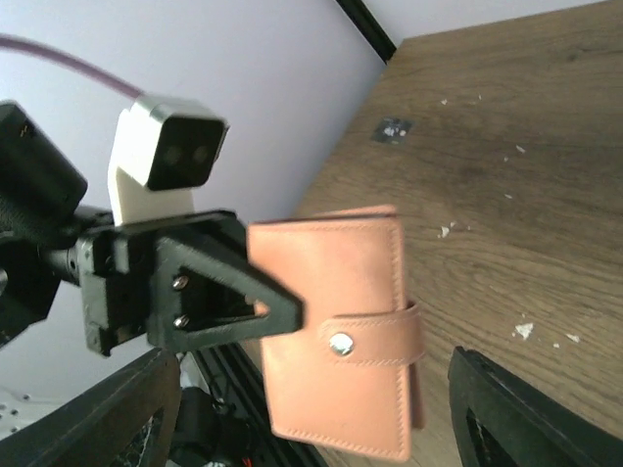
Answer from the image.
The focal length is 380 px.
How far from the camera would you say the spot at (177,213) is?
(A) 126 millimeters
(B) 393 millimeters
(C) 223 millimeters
(C) 223 millimeters

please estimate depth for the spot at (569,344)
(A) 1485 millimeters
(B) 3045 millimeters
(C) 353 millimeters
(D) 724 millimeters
(C) 353 millimeters

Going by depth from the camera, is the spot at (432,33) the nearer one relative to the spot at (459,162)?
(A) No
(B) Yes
(A) No

